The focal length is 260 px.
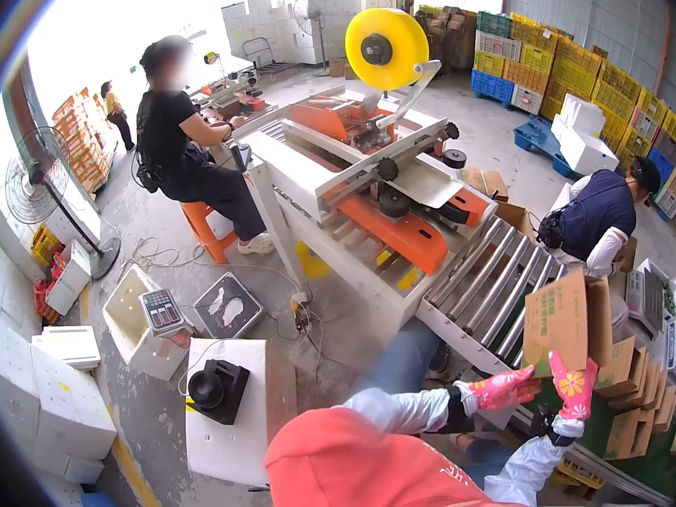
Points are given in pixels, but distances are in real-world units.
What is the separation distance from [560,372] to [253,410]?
0.767 m

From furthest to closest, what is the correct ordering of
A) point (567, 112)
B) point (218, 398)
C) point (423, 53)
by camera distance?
point (567, 112)
point (218, 398)
point (423, 53)

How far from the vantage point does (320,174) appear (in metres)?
0.594

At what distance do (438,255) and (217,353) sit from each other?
738mm

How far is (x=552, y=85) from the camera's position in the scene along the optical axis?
5.399 ft

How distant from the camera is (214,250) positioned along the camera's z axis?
4.311ft

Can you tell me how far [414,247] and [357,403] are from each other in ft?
1.336

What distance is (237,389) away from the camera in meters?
0.634

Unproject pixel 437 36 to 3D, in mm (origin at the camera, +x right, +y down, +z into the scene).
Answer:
(1212, -2889, 2318)

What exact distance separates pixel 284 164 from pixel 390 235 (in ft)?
1.089

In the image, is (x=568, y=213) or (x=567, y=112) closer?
(x=568, y=213)

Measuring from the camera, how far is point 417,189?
0.628m

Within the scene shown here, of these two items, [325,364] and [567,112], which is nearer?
[325,364]

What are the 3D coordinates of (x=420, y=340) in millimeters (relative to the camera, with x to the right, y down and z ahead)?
(211, 225, 619)

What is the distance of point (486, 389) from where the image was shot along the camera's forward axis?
14.35 inches

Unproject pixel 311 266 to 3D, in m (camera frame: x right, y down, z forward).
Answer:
(-0.116, 0.057, 1.150)

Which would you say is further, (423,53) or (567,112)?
(567,112)

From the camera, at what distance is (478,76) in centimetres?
216.9

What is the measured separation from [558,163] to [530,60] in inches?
51.29

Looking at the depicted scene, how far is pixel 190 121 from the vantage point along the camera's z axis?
0.847 m

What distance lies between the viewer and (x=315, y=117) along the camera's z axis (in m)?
0.737

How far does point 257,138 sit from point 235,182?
0.331m

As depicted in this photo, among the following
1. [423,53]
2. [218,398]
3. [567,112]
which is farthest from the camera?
[567,112]
